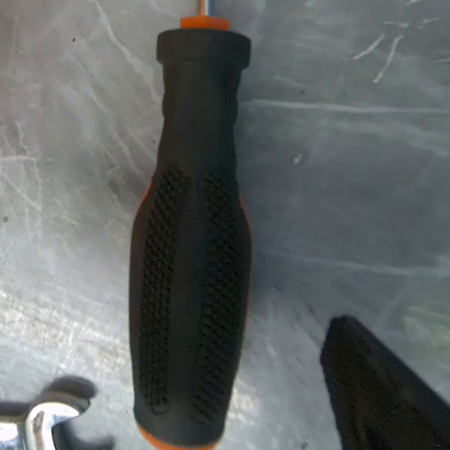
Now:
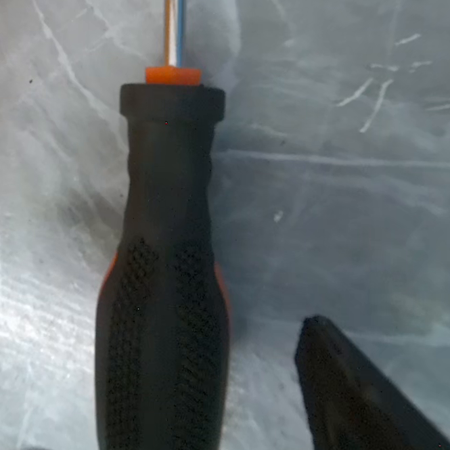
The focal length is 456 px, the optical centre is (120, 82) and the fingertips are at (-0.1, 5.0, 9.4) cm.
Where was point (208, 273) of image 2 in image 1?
[234, 199]
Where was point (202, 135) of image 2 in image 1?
[231, 74]
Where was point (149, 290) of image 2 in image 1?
[181, 209]
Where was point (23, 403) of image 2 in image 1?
[58, 332]
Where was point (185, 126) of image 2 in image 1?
[216, 64]
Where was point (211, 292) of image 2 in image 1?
[237, 216]
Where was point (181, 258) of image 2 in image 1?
[210, 181]
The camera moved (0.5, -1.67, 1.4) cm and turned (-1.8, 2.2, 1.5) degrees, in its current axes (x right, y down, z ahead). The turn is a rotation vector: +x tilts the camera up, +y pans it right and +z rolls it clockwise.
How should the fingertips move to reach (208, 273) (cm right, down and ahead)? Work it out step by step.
In image 1: (234, 199)
Lens distortion: small
With the camera's turn undone = (234, 199) rotated by (1.8, -2.2, -1.5) degrees = (218, 180)
Disparity in y = 180 − 273 = -93 px
Pixels from centre = 180 − 82 = 98 px
Depth = (focal length × move down − pixels from centre × move ahead) / disparity = (456 × (-1.67) − 98 × 1.4) / (-93) = (-761.52 − 137.2) / (-93) = -898.72 / (-93) = 9.7 cm
Right of the camera ≈ 1.9 cm
Down from the camera ≈ 3.8 cm
From the fingertips = (right, down, depth) − fingertips = (1.9, 3.8, 9.7) − (-0.1, 5.0, 9.4) = (2.0, -1.2, 0.3) cm
Would closing now pinch that exact spot? maybe
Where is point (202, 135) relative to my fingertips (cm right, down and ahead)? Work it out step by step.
In image 1: (231, 74)
Lens distortion: small
With the camera's turn undone = (231, 74) rotated by (1.8, -2.2, -1.5) degrees = (212, 57)
Disparity in y = 57 − 135 = -78 px
Pixels from centre = 57 − 82 = -25 px
Depth = (focal length × move down − pixels from centre × move ahead) / disparity = (456 × (-1.67) − (-25) × 1.4) / (-78) = (-761.52 − (-35)) / (-78) = -726.52 / (-78) = 9.3 cm
Right of the camera = (x − centre x) × depth / focal length = (202 − 120) × 9.3 / 456 = 1.7 cm
Down from the camera = (y − centre y) × depth / focal length = (135 − 82) × 9.3 / 456 = 1.1 cm
From the fingertips = (right, down, depth) − fingertips = (1.7, 1.1, 9.3) − (-0.1, 5.0, 9.4) = (1.8, -3.9, -0.1) cm
Would closing now pinch that exact spot? no
